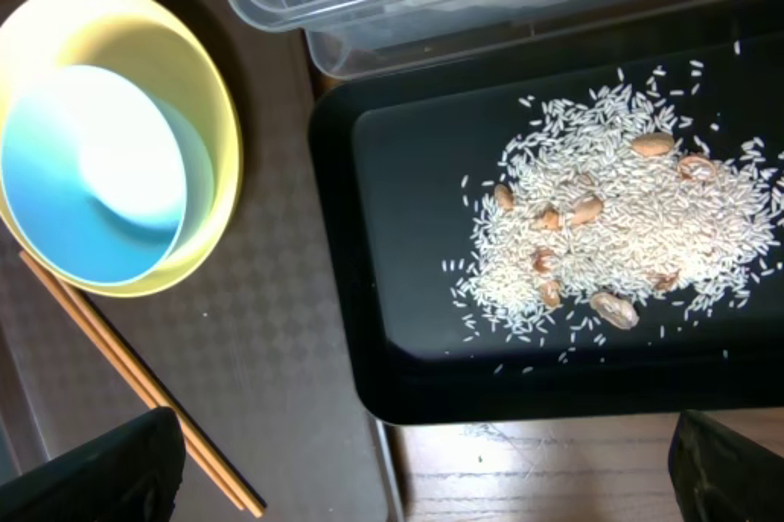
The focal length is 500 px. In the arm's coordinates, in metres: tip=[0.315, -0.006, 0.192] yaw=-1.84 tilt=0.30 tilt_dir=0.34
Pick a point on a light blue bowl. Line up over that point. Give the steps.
Light blue bowl: pixel (95, 166)
Where the gripper would land: (483, 270)
Offset right in the picture ~ -0.249 m
Offset up in the picture ~ 0.061 m
Picture right, in the arm's axes = (cos(yaw), sin(yaw)) = (cos(-1.84), sin(-1.84)) = (-0.266, -0.964)
Picture up, in the arm's axes = (-sin(yaw), cos(yaw)) = (0.964, -0.266)
Move = offset right * picture right + offset up * picture up = -0.249 * (-0.266, -0.964) + 0.061 * (0.964, -0.266) = (0.125, 0.224) m
New position = tip + move = (0.315, -0.006) + (0.125, 0.224) = (0.440, 0.218) m
Distance to move = sqrt(0.125**2 + 0.224**2) = 0.257 m
Lined up already (within 0.02 m)? 0.257 >= 0.02, so no
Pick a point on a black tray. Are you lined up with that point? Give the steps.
Black tray: pixel (413, 128)
Where the gripper would land: (483, 270)
Offset right in the picture ~ -0.041 m
Offset up in the picture ~ 0.081 m
Picture right, in the arm's axes = (cos(yaw), sin(yaw)) = (cos(-1.84), sin(-1.84)) = (-0.266, -0.964)
Picture up, in the arm's axes = (-sin(yaw), cos(yaw)) = (0.964, -0.266)
Move = offset right * picture right + offset up * picture up = -0.041 * (-0.266, -0.964) + 0.081 * (0.964, -0.266) = (0.089, 0.018) m
New position = tip + move = (0.315, -0.006) + (0.089, 0.018) = (0.404, 0.012) m
Distance to move = sqrt(0.089**2 + 0.018**2) = 0.091 m
Lined up (within 0.02 m)? 0.091 >= 0.02, so no
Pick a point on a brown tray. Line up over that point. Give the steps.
Brown tray: pixel (236, 335)
Where the gripper would land: (483, 270)
Offset right in the picture ~ -0.163 m
Offset up in the picture ~ -0.050 m
Picture right, in the arm's axes = (cos(yaw), sin(yaw)) = (cos(-1.84), sin(-1.84)) = (-0.266, -0.964)
Picture up, in the arm's axes = (-sin(yaw), cos(yaw)) = (0.964, -0.266)
Move = offset right * picture right + offset up * picture up = -0.163 * (-0.266, -0.964) + (-0.050) * (0.964, -0.266) = (-0.005, 0.170) m
New position = tip + move = (0.315, -0.006) + (-0.005, 0.170) = (0.310, 0.164) m
Distance to move = sqrt((-0.005)**2 + 0.170**2) = 0.170 m
Lined up already (within 0.02 m)? 0.170 >= 0.02, so no
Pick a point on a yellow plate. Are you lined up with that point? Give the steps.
Yellow plate: pixel (125, 37)
Where the gripper would land: (483, 270)
Offset right in the picture ~ -0.219 m
Offset up in the picture ~ 0.138 m
Picture right, in the arm's axes = (cos(yaw), sin(yaw)) = (cos(-1.84), sin(-1.84)) = (-0.266, -0.964)
Picture up, in the arm's axes = (-sin(yaw), cos(yaw)) = (0.964, -0.266)
Move = offset right * picture right + offset up * picture up = -0.219 * (-0.266, -0.964) + 0.138 * (0.964, -0.266) = (0.191, 0.174) m
New position = tip + move = (0.315, -0.006) + (0.191, 0.174) = (0.506, 0.168) m
Distance to move = sqrt(0.191**2 + 0.174**2) = 0.258 m
Lined up (within 0.02 m)? 0.258 >= 0.02, so no
